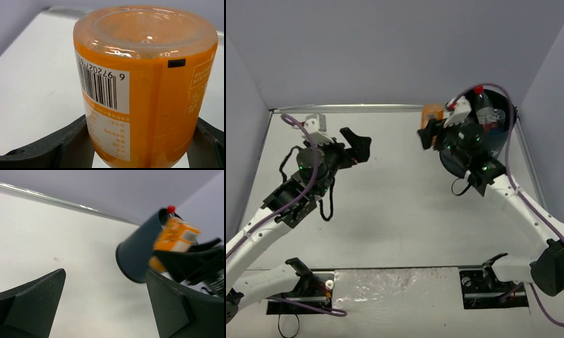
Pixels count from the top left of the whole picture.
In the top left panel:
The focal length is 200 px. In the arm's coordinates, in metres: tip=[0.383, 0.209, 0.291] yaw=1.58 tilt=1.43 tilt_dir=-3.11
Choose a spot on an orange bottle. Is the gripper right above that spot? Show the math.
Orange bottle: at (142, 93)
Where the gripper would land: (140, 115)
Error right in the picture ≈ 0.015 m
Error up in the picture ≈ -0.026 m (as if seen from straight overhead; perspective puts the point's pixel above the landing spot)
Picture right, in the arm's axes = (cos(yaw), sin(yaw)) = (cos(1.58), sin(1.58)) = (-0.009, 1.000)
Picture up, in the arm's axes = (-sin(yaw), cos(yaw)) = (-1.000, -0.009)
Move = error right × picture right + error up × picture up = 0.015 × (-0.009, 1.000) + (-0.026) × (-1.000, -0.009) = (0.026, 0.015) m
Target = tip + move = (0.383, 0.209) + (0.026, 0.015) = (0.409, 0.224) m
Length of the move = √(0.026² + 0.015²) = 0.030 m
Lined up (within 0.02 m)? 0.030 ≥ 0.02, so no
